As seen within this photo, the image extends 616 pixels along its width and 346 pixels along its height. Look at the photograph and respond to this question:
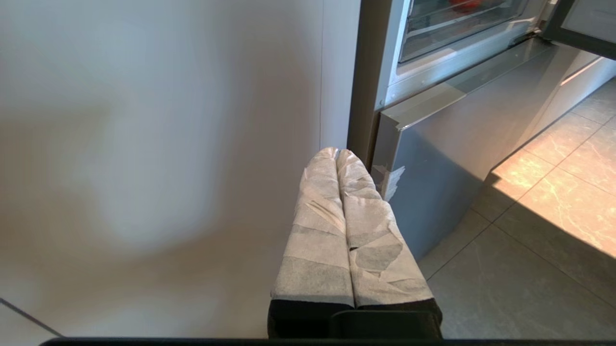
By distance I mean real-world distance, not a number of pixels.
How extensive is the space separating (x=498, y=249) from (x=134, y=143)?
4.416 feet

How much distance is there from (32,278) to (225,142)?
270 millimetres

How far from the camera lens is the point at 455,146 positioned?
71.1 centimetres

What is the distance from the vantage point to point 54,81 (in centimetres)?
26.4

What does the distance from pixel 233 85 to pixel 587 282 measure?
1448 mm

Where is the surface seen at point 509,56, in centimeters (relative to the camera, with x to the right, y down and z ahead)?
(46.1, -26.9, 70.3)

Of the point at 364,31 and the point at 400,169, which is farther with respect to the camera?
the point at 400,169

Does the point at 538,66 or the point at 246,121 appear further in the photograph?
the point at 538,66

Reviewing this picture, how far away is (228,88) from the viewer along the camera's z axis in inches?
14.41

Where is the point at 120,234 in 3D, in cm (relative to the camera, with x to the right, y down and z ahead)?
(-23.5, 7.4, 39.7)

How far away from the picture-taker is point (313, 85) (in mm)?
447

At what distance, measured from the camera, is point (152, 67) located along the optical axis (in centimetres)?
30.2

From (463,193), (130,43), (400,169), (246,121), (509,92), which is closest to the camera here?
(130,43)

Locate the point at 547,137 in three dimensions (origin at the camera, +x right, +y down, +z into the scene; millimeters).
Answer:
(1317, -209, 1690)

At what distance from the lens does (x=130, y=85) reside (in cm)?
30.0

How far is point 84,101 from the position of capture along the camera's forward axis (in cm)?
28.6

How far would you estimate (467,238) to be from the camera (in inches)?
50.05

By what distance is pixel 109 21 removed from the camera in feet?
0.857

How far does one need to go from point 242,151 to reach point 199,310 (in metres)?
0.379

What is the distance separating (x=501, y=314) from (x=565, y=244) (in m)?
0.465

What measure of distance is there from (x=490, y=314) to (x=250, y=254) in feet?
3.030

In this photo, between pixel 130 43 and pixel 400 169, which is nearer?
pixel 130 43

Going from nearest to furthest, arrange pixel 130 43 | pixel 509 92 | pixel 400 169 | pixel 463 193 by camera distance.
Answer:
pixel 130 43 < pixel 400 169 < pixel 509 92 < pixel 463 193
